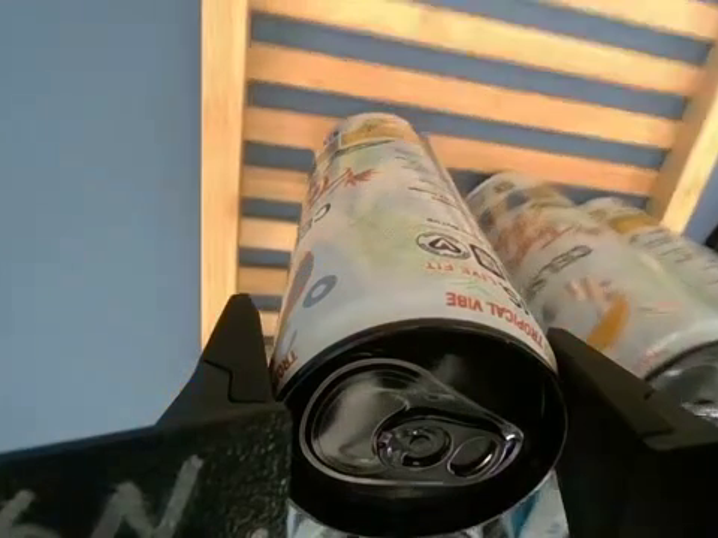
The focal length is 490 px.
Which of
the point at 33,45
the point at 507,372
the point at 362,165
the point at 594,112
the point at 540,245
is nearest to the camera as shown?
the point at 507,372

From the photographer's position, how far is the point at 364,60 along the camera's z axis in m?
0.22

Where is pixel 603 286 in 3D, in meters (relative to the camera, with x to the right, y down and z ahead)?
(0.076, 0.005, 0.143)

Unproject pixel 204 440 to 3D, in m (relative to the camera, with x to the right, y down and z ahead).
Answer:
(-0.017, 0.018, 0.053)

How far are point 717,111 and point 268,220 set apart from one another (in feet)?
0.76

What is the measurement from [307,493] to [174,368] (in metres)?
0.23

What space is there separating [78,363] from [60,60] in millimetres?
160

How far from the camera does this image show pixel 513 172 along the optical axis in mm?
239

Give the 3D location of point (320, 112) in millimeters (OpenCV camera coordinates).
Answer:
(-17, -72, 225)

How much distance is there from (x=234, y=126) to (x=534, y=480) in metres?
0.18

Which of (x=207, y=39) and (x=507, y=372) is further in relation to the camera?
(x=207, y=39)

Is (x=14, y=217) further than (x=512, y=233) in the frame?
Yes

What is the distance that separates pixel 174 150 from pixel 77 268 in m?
0.08

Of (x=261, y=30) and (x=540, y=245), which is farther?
(x=261, y=30)

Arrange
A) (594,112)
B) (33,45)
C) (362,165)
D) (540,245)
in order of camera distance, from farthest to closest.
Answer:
(594,112) → (33,45) → (540,245) → (362,165)

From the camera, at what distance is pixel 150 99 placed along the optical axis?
0.721ft

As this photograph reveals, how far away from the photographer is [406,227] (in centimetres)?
10.5

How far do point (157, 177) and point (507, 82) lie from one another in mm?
172

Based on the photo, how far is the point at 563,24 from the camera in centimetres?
21.5

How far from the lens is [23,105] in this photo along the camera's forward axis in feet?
0.71

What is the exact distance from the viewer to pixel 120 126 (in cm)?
22.4

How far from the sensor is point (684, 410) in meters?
0.07

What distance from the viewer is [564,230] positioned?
17.5 cm
